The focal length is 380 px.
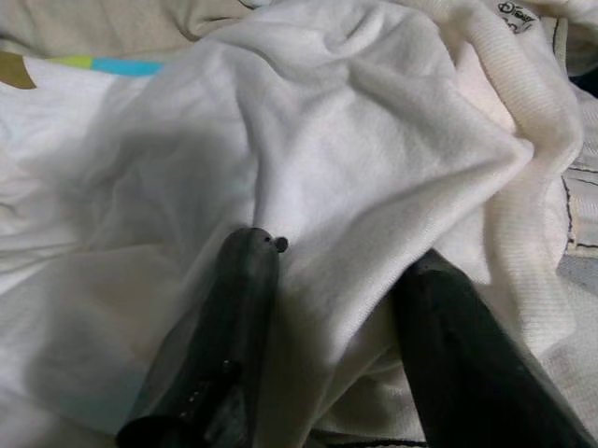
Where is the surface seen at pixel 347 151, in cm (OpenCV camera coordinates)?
(1.4, -2.0, 10.9)

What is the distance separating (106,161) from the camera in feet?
0.494

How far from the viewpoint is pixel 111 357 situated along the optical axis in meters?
0.092

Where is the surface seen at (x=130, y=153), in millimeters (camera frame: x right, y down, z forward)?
(-64, -26, 144)

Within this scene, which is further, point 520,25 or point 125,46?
point 125,46

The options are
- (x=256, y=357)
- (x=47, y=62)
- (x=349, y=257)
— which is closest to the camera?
(x=256, y=357)

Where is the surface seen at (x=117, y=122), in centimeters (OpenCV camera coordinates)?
(-7.7, -4.2, 16.1)

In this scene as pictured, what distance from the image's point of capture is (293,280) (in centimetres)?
9.4

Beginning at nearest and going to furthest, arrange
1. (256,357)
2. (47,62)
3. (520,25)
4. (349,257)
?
(256,357)
(349,257)
(520,25)
(47,62)

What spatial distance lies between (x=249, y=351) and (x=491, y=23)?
128 millimetres

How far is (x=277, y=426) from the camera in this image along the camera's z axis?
0.263 feet

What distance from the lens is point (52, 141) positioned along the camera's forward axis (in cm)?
16.7

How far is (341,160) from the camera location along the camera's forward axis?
108mm

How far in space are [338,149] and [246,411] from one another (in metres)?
0.073

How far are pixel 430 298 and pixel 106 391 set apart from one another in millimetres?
76

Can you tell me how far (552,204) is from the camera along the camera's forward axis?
0.106 meters

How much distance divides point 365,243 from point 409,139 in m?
0.034

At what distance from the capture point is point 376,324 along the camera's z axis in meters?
0.085

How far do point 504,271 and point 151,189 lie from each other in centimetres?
11.4

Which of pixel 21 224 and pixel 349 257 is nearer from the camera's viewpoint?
pixel 349 257

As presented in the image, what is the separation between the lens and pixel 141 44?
17.4cm

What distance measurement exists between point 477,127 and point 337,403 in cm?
7.8

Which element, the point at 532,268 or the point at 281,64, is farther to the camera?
the point at 281,64
